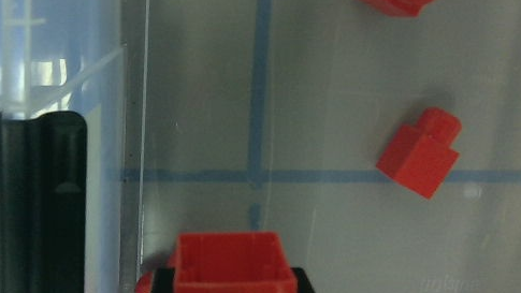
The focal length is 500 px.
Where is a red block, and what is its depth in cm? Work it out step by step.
Pixel: (419, 159)
Edges: (401, 184), (448, 113)
Apparent size = sqrt((448 - 401)^2 + (184 - 113)^2) = 85 px
True size ≈ 5.6 cm
Distance from the camera = focal length * true size / apparent size = 500 * 5.6 / 85 = 32.9 cm
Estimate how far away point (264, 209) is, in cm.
36.5
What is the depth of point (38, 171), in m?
0.180
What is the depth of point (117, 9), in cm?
32.4
